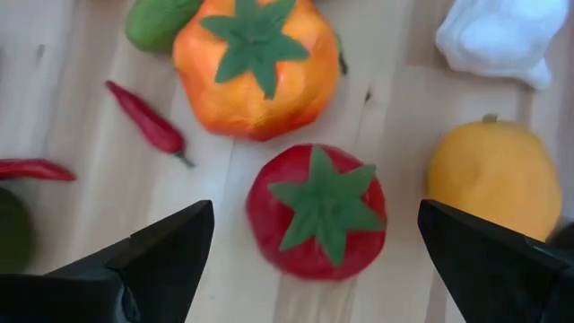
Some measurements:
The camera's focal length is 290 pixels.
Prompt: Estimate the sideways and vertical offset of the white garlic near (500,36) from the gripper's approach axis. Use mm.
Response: Right by 88 mm, up by 66 mm

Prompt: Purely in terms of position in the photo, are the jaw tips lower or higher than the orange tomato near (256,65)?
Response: Lower

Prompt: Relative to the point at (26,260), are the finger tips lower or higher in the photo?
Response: Higher

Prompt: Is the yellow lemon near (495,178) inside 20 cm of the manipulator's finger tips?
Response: Yep

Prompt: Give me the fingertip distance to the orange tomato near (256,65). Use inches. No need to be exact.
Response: Approximately 3 in

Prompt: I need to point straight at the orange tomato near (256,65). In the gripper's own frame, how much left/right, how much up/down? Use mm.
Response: Left by 25 mm, up by 53 mm

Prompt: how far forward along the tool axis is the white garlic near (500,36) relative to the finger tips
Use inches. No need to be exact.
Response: Approximately 2 in

